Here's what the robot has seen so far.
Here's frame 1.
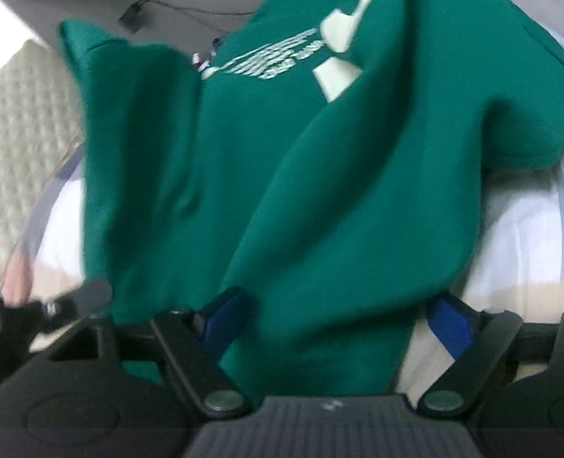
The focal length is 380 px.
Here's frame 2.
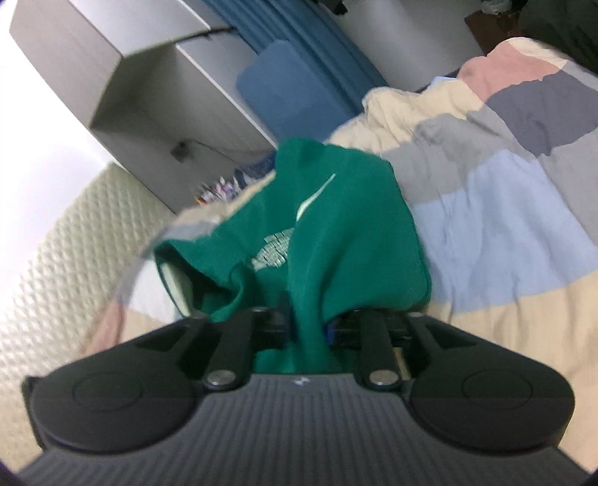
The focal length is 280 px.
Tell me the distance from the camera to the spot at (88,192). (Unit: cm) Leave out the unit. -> 96.5
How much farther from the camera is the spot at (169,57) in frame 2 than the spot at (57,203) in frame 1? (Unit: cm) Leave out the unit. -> 52.0
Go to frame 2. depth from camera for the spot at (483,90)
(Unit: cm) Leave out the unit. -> 37.4
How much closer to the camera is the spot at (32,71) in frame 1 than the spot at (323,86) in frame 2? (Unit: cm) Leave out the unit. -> 44.8
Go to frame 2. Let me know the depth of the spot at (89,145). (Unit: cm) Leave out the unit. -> 103.3
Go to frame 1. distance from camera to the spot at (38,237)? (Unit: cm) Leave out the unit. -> 66.8
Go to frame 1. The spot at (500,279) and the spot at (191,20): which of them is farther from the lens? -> spot at (191,20)
